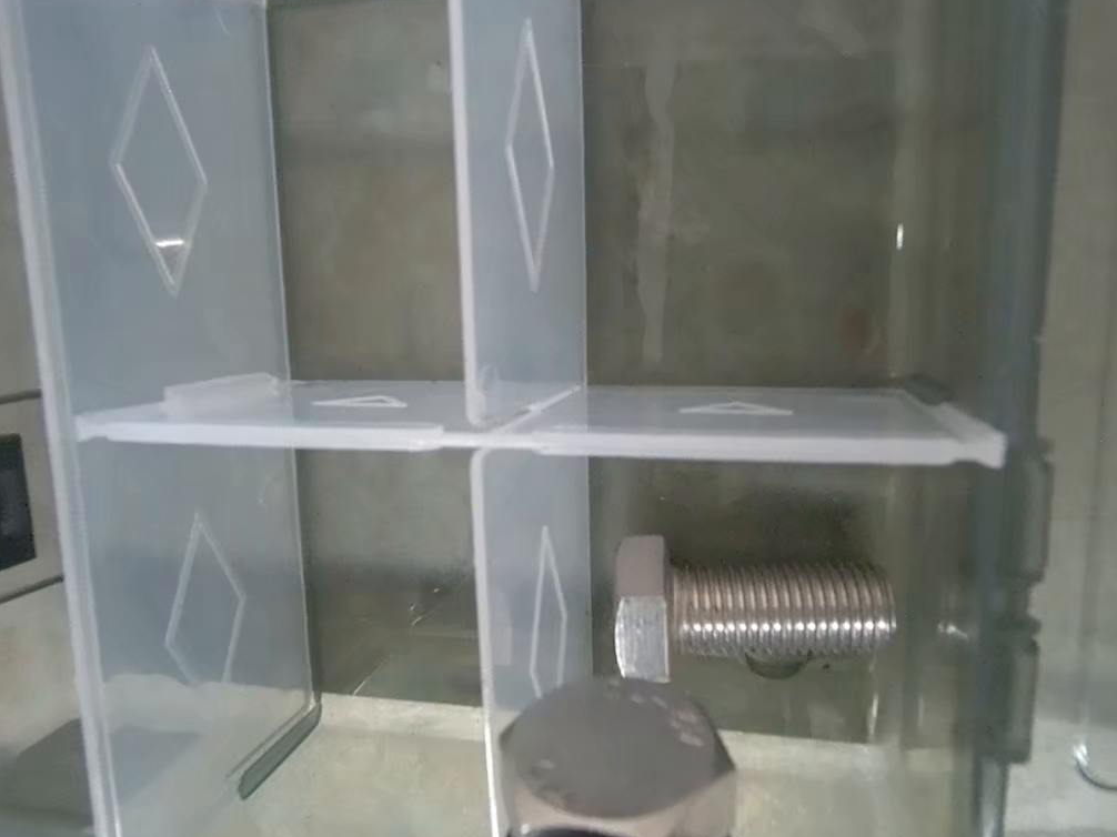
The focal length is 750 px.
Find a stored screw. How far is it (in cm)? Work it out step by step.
Location: (771, 617)
Opposite edges: (615, 607), (894, 607)
Size in pixels = 894 − 615 = 279 px
Real size ≈ 5.2 cm
Distance from the camera = focal length × real size ÷ size in pixels = 750 × 5.2 ÷ 279 = 14.0 cm
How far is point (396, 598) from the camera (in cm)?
16.6
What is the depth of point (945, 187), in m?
0.13
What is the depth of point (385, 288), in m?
0.15
